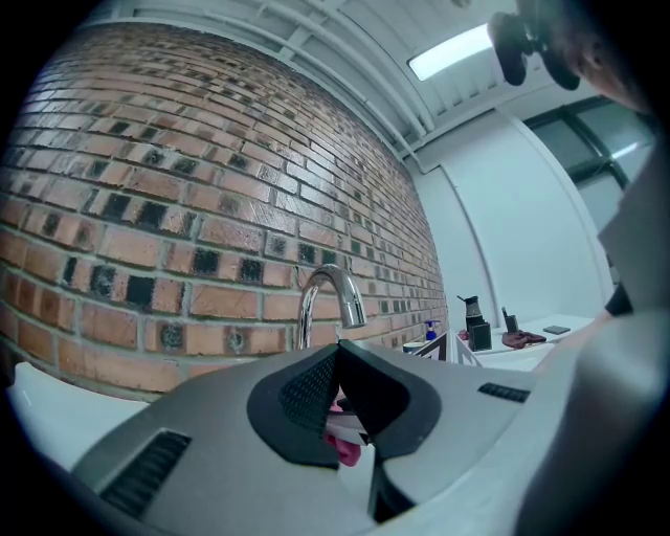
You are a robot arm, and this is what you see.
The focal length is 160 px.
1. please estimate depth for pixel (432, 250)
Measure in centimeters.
124.2 centimeters
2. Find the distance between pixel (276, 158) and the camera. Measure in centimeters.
36.4 centimeters
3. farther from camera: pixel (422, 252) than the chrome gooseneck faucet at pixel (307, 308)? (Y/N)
Y
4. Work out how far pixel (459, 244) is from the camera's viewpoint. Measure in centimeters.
119.2 centimeters
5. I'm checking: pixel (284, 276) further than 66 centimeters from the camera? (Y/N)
N
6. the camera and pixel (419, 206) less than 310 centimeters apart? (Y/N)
Y
